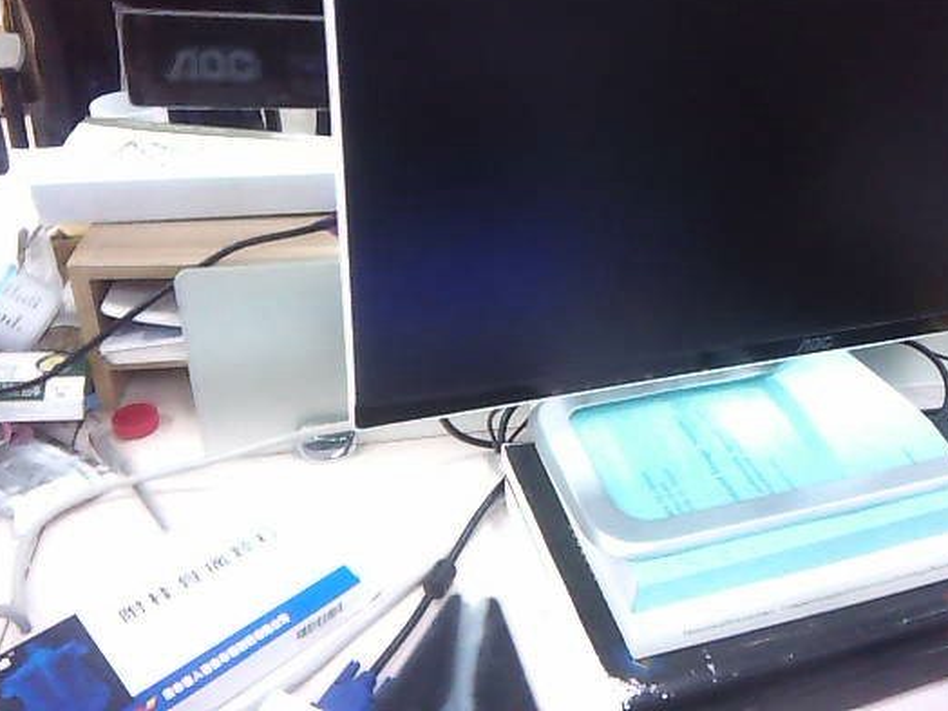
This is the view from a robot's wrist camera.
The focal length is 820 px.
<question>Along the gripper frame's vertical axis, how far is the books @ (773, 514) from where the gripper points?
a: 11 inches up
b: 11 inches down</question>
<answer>b</answer>
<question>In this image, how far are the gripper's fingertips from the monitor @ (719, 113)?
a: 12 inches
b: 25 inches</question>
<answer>a</answer>
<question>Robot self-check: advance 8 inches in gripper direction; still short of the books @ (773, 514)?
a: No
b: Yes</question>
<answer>b</answer>
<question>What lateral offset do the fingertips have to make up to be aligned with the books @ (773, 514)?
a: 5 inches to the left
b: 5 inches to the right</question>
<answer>b</answer>
